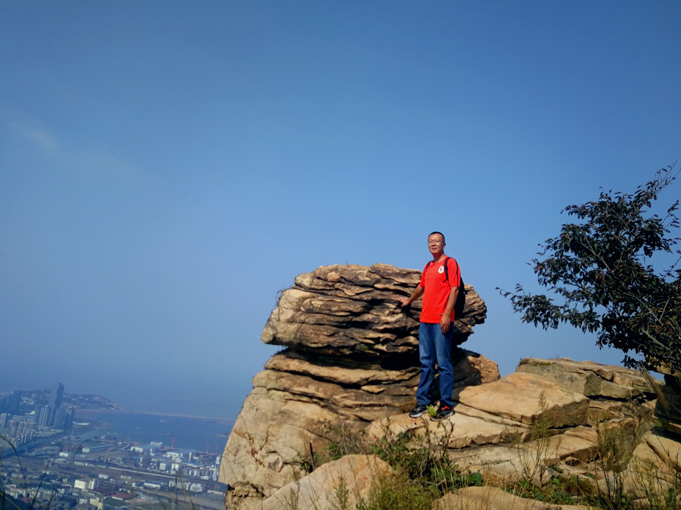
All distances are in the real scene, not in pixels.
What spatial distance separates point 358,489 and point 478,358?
235 inches

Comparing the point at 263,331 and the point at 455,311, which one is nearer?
the point at 455,311

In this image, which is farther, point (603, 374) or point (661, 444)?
point (603, 374)

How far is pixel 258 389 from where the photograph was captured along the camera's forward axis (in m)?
9.43

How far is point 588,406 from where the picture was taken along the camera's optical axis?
311 inches

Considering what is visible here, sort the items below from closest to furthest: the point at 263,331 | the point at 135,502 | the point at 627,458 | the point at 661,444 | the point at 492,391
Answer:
1. the point at 135,502
2. the point at 627,458
3. the point at 661,444
4. the point at 492,391
5. the point at 263,331

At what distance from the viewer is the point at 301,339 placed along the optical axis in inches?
353

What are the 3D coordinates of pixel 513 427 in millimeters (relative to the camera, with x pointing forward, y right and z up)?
(6832, 2678, -2669)

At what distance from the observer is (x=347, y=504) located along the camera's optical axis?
4.63 meters

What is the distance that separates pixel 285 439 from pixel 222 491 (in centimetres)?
156

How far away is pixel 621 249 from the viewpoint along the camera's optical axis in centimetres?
1124

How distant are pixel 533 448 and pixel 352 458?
8.62 ft

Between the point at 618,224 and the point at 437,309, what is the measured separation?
7032mm

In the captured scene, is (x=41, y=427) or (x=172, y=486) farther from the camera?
(x=41, y=427)

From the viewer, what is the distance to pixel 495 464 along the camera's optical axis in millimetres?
6043

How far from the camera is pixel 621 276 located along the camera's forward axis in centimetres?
1099

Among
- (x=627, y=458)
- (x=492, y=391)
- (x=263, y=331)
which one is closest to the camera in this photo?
(x=627, y=458)

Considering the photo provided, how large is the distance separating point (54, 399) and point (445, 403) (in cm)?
1716

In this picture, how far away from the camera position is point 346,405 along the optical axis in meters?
8.34

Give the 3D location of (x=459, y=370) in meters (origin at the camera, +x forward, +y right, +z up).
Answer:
(9.73, 2.62, -2.56)

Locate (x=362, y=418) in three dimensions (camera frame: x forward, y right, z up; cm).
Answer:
(815, 41, -301)

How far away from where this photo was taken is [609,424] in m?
7.45

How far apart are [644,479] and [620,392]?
4520 millimetres
